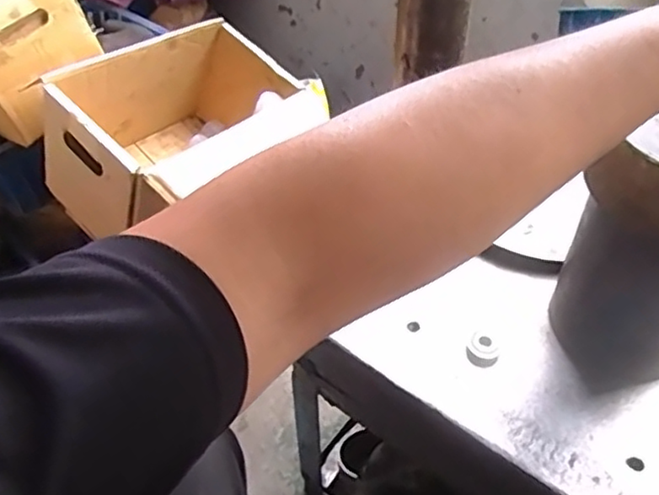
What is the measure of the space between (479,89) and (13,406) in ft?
0.727

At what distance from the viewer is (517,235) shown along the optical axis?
2.236 ft

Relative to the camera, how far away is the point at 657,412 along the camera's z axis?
1.904 ft

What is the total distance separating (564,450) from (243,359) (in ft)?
1.319

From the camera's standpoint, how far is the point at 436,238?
278mm

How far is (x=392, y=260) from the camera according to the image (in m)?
0.276

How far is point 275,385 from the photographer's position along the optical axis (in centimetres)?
107.2

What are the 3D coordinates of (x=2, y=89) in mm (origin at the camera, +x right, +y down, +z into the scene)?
(-455, -221, 875)

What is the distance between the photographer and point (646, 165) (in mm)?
432

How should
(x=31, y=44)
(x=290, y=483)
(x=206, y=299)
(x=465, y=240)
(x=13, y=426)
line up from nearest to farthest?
(x=13, y=426) < (x=206, y=299) < (x=465, y=240) < (x=31, y=44) < (x=290, y=483)

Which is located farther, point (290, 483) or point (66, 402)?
point (290, 483)

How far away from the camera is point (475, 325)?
0.638 meters

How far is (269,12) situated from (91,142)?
775 millimetres

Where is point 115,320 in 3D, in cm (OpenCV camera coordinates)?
(-7.6, 2.5, 22.8)

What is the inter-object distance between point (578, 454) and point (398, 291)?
0.339 metres

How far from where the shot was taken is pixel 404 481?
84.2 centimetres

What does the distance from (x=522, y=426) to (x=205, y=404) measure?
40.6 cm

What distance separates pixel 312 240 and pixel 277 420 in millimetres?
828

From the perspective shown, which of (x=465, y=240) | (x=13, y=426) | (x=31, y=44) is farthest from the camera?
(x=31, y=44)

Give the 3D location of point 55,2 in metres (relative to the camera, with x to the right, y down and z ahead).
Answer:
(-0.389, -0.348, 0.880)

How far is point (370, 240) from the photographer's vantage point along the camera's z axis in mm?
262
